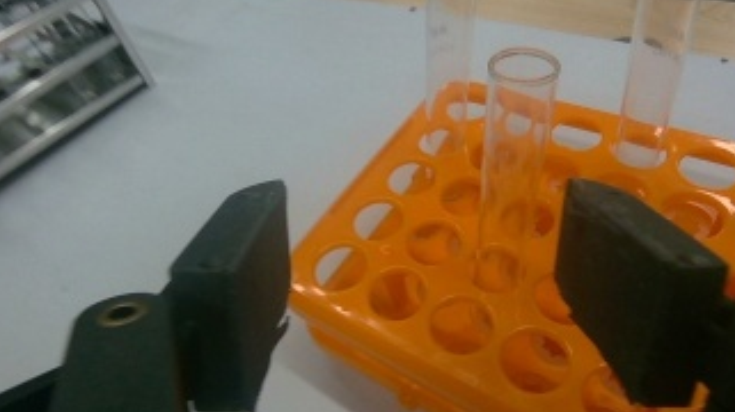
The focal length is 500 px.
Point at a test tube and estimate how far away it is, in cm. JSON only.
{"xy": [651, 85], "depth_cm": 14.5}
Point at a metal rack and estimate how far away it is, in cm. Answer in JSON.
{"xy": [24, 62], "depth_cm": 29.5}
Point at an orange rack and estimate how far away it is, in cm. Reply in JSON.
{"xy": [491, 365], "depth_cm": 13.4}
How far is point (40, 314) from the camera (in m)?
0.233
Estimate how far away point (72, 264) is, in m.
0.250
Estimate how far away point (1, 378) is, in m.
0.213
